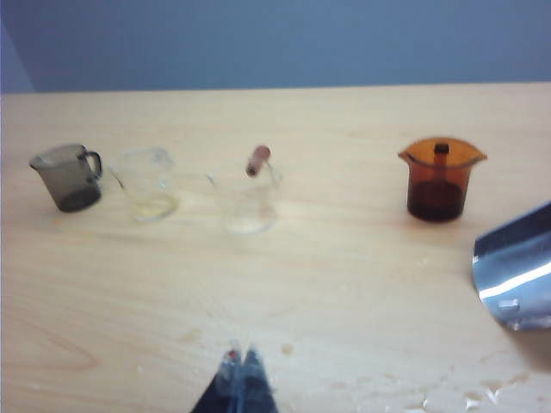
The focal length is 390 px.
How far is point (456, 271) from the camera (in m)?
0.308
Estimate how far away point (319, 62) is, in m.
0.759
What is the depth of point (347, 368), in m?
0.251
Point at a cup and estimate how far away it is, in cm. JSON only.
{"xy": [65, 172], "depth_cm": 42.8}
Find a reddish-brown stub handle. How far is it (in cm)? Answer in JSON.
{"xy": [261, 154], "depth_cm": 42.4}
